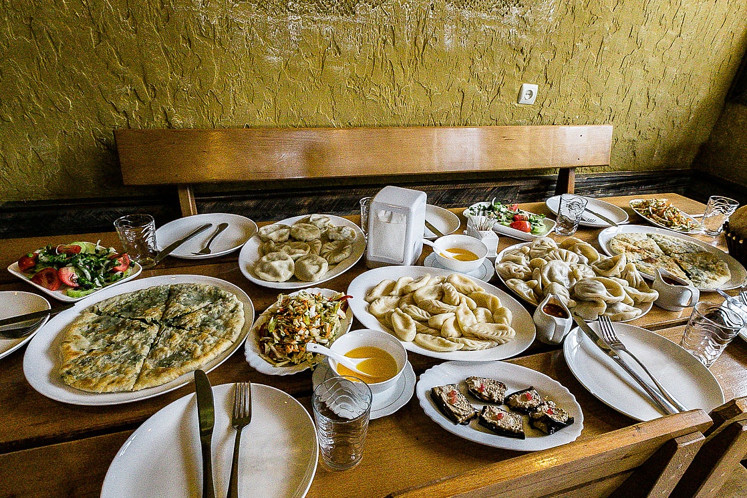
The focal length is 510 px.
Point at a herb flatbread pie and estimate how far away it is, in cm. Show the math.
Location: (148, 335)
Opposite edges: (61, 363), (242, 308)
Span in pixels = √((242 - 61)² + (363 - 308)²) = 189 px
Actual span ≈ 26.4 cm
Distance = focal length · actual span / span in pixels = 510 · 26.4 / 189 = 71.2 cm
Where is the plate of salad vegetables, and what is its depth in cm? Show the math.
Location: (75, 269)
Opposite edges: (9, 271), (141, 267)
Span in pixels = √((141 - 9)² + (271 - 267)²) = 132 px
Actual span ≈ 20.9 cm
Distance = focal length · actual span / span in pixels = 510 · 20.9 / 132 = 80.8 cm
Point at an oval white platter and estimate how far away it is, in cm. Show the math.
Location: (55, 333)
Opposite edges: (25, 375), (252, 302)
Span in pixels = √((252 - 25)² + (375 - 302)²) = 238 px
Actual span ≈ 30.6 cm
Distance = focal length · actual span / span in pixels = 510 · 30.6 / 238 = 65.6 cm
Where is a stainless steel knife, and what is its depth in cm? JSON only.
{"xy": [206, 442], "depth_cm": 55.7}
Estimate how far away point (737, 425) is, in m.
0.462
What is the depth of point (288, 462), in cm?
56.1
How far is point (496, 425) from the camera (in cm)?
60.8
